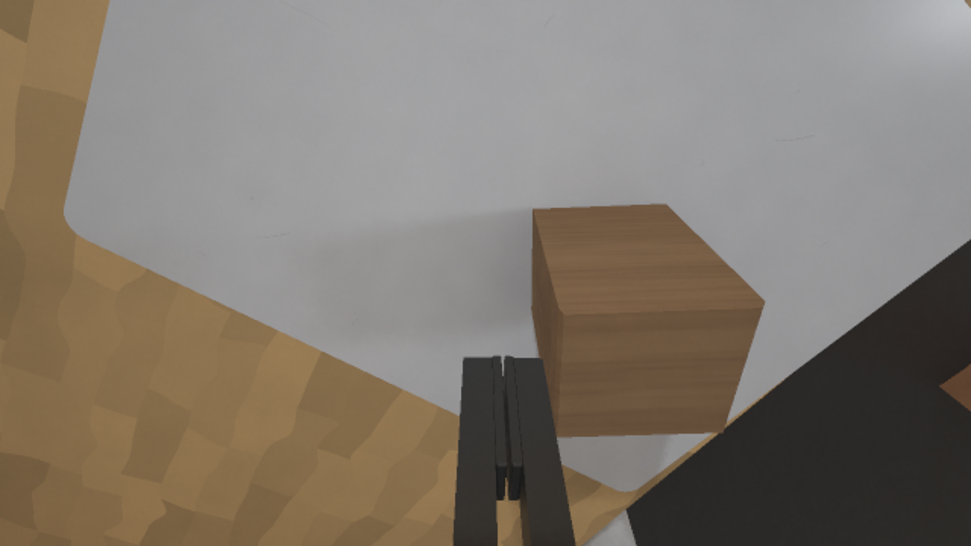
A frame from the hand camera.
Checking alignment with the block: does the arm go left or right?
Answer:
Right.
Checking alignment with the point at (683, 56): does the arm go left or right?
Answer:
Right.
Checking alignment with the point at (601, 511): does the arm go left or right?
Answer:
Right.
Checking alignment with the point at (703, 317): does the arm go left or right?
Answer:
Right.
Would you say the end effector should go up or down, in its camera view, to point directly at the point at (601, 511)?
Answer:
Down.
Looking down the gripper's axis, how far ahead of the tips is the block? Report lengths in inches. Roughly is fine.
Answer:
Roughly 1 inch.
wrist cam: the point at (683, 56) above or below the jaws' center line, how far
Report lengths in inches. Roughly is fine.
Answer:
3 inches up.
